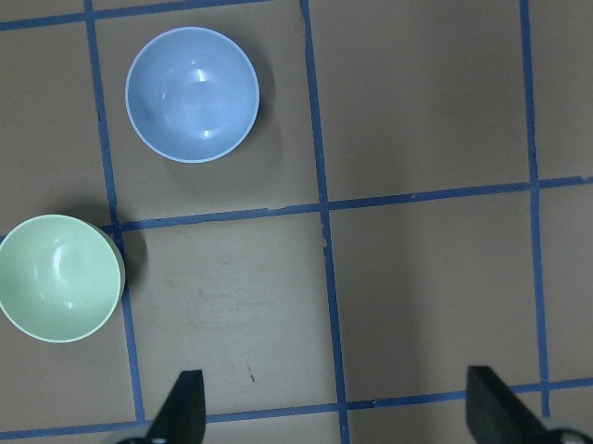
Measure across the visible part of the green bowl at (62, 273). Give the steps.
Physical span ≈ 13.4 cm
Edge pixels: (62, 215), (62, 341)
Span in pixels = 341 - 215 = 126 px
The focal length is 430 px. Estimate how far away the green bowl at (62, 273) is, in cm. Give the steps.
Distance from the camera = focal length × physical span / span in pixels = 430 × 13.4 / 126 = 45.7 cm
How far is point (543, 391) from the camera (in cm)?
50.6
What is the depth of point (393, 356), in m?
0.51
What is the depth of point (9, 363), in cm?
51.3
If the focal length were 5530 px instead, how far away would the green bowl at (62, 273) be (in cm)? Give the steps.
Distance from the camera = focal length × physical span / span in pixels = 5530 × 13.4 / 126 = 588.1 cm
